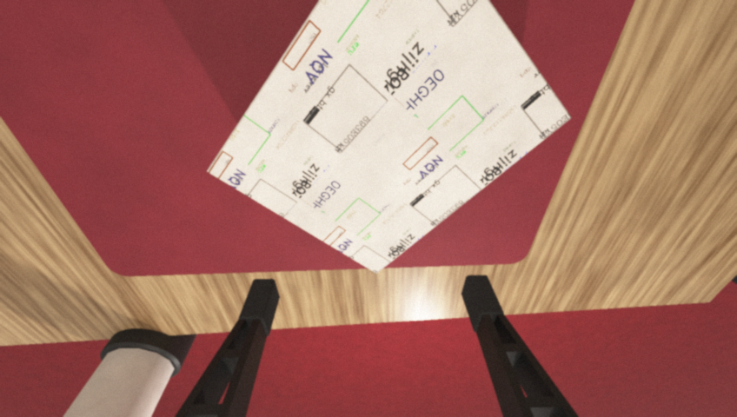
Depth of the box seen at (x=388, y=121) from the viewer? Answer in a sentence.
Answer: The range from the camera to the box seen at (x=388, y=121) is 156 millimetres.
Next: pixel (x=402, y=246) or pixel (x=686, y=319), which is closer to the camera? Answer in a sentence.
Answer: Of pixel (x=402, y=246) and pixel (x=686, y=319), the lower depth value goes to pixel (x=402, y=246).
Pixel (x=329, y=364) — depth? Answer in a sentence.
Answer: The camera's distance to pixel (x=329, y=364) comes out to 1701 millimetres.
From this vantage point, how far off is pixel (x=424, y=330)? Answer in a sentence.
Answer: The picture puts pixel (x=424, y=330) at a depth of 1552 millimetres.
